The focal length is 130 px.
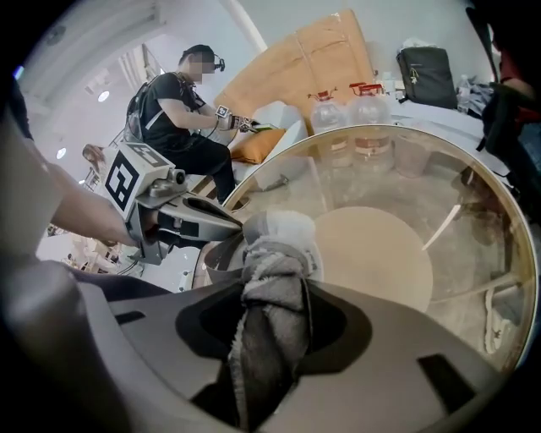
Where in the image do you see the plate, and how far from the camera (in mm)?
(283, 227), 107 mm

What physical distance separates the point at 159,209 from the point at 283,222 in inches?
5.48

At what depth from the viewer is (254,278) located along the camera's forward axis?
7.8 centimetres

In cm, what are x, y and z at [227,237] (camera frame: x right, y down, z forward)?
(-5.9, 2.9, 16.1)

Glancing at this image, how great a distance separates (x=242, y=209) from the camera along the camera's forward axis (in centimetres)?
34.3

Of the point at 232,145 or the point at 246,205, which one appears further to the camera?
the point at 232,145

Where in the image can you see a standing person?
[183,117]

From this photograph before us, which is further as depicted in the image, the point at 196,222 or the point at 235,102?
the point at 235,102

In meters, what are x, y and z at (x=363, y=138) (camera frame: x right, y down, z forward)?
(0.259, -0.218, 0.281)

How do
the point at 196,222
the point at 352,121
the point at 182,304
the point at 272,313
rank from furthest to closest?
the point at 352,121 > the point at 196,222 > the point at 272,313 > the point at 182,304

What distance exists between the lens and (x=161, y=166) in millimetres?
127

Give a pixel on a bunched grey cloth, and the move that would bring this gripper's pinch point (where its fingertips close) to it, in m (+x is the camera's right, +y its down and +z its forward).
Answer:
[269,287], offset (0.005, -0.008, -0.034)

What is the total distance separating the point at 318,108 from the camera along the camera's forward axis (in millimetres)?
652

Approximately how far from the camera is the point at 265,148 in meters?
0.897

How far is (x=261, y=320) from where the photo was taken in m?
0.066

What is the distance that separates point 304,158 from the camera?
36.4 centimetres

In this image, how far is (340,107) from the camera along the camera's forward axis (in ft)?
1.890

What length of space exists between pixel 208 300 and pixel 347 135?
444mm

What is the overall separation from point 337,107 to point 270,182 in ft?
2.348

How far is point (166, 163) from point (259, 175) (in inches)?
9.19
